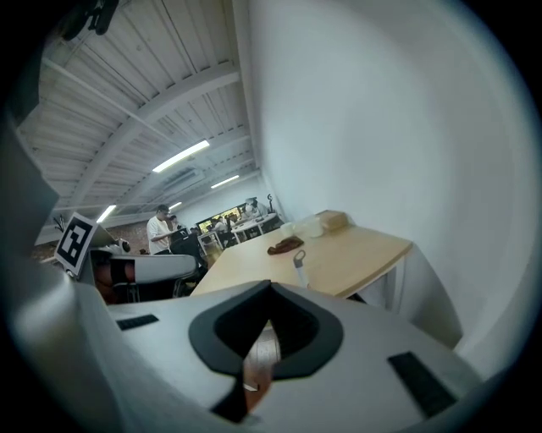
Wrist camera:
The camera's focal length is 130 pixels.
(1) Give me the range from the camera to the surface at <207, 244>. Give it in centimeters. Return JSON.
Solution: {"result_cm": 473.5}
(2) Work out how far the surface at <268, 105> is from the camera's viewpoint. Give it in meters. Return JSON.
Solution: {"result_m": 1.157}
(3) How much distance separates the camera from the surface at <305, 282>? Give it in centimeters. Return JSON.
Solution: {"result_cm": 30.2}
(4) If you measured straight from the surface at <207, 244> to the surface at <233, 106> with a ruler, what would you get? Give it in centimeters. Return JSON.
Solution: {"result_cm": 464.8}
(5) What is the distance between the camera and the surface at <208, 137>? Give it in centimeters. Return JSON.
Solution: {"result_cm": 267.0}
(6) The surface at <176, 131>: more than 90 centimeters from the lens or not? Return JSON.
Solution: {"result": true}
